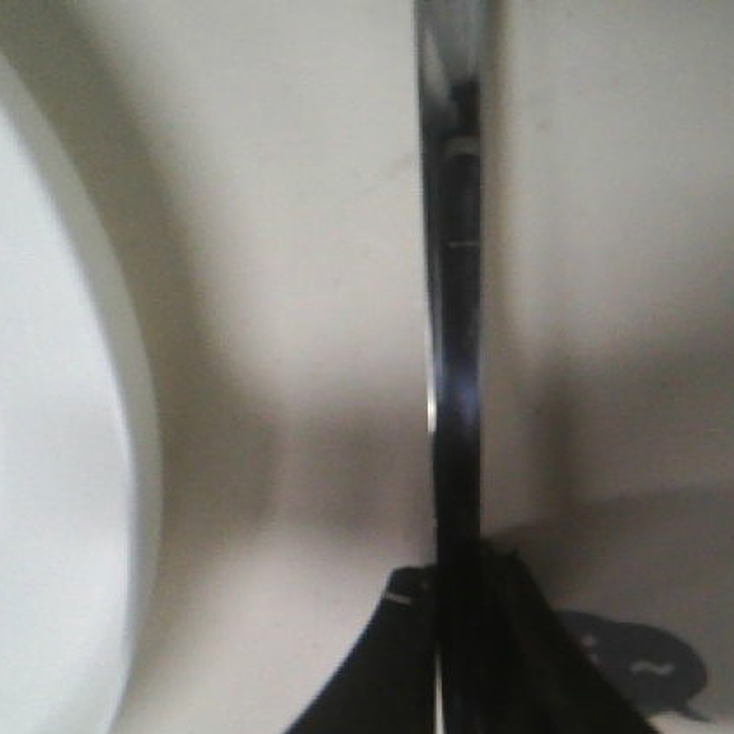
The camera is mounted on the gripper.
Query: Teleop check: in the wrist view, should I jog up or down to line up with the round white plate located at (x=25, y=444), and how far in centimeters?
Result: 1.7 up
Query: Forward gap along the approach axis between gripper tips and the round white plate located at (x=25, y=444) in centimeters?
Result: 2.4
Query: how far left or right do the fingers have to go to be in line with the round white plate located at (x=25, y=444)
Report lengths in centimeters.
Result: 6.8 to the left
